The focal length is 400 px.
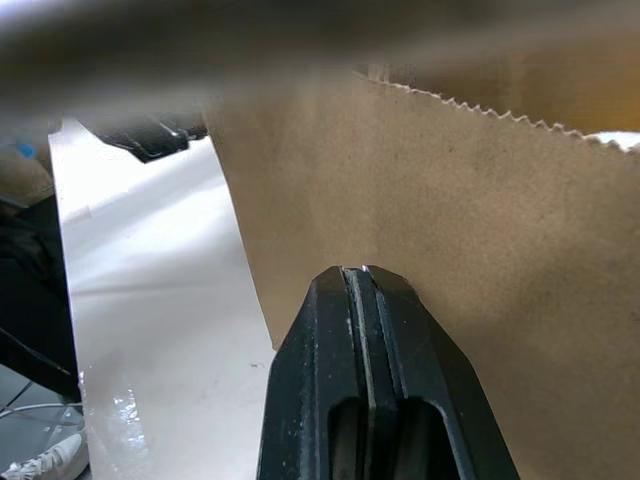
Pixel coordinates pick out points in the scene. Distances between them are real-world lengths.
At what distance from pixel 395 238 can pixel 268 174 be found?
0.050 meters

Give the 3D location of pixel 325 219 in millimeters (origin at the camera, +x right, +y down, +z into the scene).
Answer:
(3, -7, 118)

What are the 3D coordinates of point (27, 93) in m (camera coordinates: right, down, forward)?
(-0.080, -0.041, 0.109)

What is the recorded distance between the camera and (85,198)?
13.77 inches

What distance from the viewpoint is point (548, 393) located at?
0.238ft

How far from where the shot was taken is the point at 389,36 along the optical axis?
14.0 centimetres

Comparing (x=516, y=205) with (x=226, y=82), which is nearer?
(x=516, y=205)

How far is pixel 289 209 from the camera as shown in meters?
0.128

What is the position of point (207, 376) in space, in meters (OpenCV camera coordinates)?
(-0.054, 0.067, 0.197)

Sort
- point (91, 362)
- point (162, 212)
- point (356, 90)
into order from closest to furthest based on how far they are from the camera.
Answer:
point (356, 90), point (91, 362), point (162, 212)

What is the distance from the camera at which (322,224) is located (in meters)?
0.120

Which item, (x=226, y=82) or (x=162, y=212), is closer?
(x=226, y=82)

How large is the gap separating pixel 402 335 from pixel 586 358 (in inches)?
1.20

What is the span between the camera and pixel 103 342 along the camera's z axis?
227 millimetres

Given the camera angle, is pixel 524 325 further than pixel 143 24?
No

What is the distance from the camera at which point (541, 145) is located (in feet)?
0.196

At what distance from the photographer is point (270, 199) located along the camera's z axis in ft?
0.432

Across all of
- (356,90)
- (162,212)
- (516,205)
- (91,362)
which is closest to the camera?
(516,205)

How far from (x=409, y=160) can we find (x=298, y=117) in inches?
1.48

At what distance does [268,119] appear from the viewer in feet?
0.375

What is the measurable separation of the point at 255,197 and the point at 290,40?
55 millimetres

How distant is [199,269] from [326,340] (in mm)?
204

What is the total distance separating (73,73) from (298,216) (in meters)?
0.073
